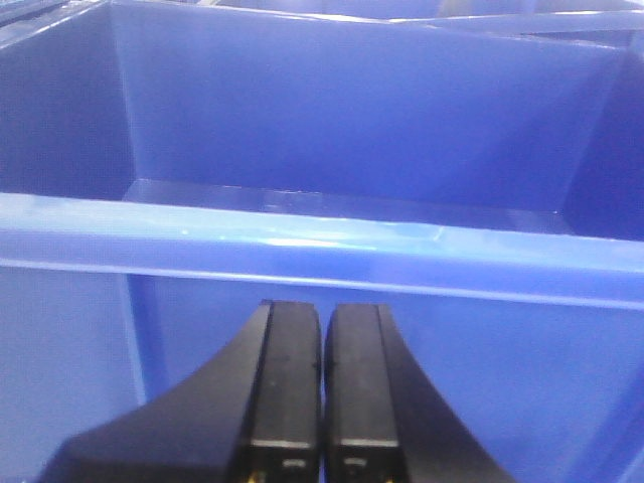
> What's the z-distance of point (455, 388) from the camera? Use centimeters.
roughly 17.8 centimeters
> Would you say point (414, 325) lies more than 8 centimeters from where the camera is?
yep
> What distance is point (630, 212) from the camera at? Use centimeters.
roughly 39.1 centimeters
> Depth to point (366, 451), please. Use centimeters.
roughly 7.1 centimeters
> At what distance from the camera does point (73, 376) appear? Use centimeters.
roughly 17.8 centimeters
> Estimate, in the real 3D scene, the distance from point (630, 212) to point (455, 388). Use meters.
roughly 0.298 meters
